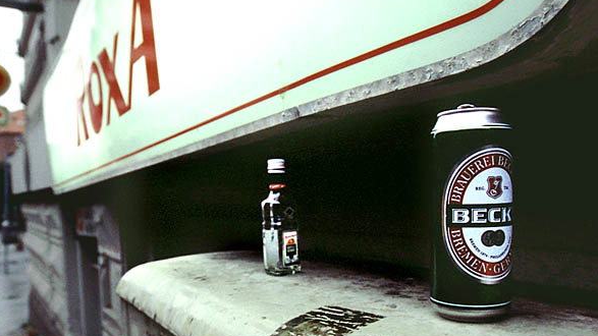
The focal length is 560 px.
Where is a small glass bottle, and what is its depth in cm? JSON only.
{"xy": [279, 224], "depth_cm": 61.8}
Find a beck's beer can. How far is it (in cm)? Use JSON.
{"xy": [471, 215], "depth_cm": 43.0}
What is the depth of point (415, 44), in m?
0.411
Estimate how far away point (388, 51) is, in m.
0.427
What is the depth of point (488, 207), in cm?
42.9
